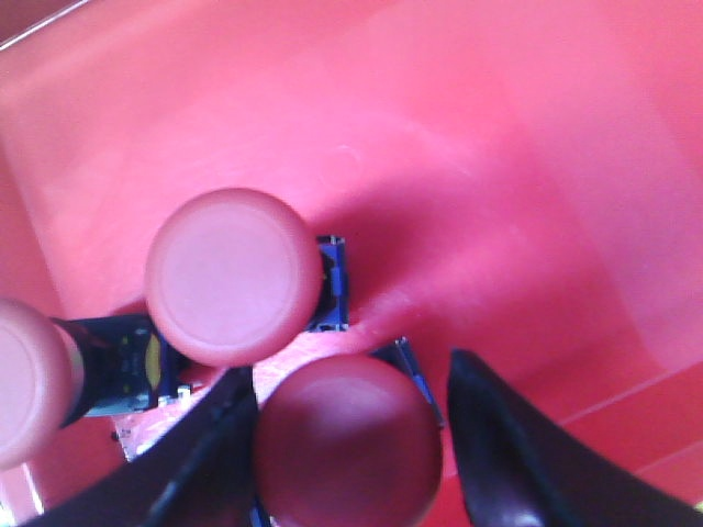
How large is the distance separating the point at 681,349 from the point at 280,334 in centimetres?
13.3

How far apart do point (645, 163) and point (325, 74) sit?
0.11m

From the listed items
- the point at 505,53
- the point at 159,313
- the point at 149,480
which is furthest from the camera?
the point at 505,53

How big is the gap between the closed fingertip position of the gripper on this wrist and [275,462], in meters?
0.02

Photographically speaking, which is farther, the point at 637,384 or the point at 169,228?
the point at 637,384

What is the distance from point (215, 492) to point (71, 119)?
17.5 centimetres

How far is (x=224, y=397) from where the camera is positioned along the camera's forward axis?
0.09m

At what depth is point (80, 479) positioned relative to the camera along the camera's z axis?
0.17 meters

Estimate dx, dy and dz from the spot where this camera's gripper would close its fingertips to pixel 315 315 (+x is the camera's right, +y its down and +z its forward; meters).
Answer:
(-0.012, -0.014, 0.033)

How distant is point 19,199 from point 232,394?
156mm

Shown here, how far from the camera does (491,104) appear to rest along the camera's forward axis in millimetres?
188

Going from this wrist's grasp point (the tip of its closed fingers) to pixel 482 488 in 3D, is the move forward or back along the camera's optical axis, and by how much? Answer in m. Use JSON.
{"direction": "back", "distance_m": 0.025}

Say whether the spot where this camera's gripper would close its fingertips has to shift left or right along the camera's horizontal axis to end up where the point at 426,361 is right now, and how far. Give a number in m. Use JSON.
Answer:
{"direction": "right", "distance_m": 0.023}

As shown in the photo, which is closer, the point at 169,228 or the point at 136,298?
the point at 169,228

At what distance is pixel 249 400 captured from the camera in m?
0.10

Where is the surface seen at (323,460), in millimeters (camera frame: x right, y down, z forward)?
(-4, 38, 99)

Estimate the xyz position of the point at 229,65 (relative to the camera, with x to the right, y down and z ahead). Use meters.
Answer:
(-0.044, -0.069, 0.202)

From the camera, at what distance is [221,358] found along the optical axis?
11.2 cm

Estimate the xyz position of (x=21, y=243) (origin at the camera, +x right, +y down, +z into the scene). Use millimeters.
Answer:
(-118, -3, 197)

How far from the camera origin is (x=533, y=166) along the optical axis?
18.4 cm

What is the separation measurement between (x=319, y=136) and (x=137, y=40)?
81 mm

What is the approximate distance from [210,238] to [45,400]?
0.163 feet

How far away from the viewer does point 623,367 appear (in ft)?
0.56

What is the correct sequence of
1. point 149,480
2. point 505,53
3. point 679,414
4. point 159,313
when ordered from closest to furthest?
point 149,480, point 159,313, point 679,414, point 505,53

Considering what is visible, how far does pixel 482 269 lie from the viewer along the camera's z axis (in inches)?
7.15

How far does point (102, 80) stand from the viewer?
0.21m
